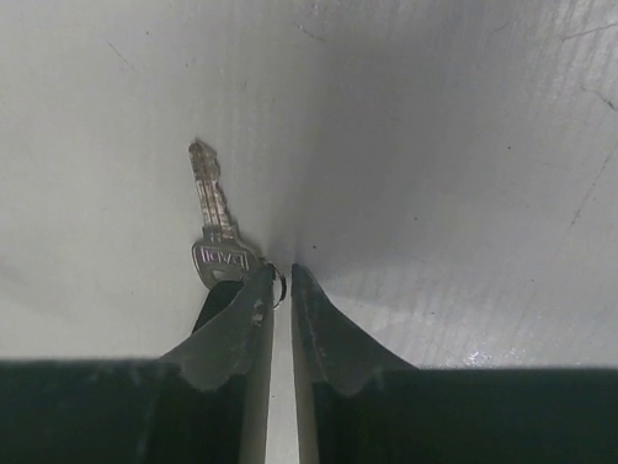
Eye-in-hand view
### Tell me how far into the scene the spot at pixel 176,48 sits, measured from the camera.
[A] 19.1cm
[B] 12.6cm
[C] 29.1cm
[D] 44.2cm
[B] 12.6cm

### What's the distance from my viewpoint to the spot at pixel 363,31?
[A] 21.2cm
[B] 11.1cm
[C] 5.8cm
[B] 11.1cm

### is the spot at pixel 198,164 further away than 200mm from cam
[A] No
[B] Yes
[A] No

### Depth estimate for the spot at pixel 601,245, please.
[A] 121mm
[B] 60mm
[A] 121mm

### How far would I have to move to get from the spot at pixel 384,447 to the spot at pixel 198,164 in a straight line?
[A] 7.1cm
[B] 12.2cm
[B] 12.2cm

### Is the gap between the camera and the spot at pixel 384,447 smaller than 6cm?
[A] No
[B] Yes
[B] Yes

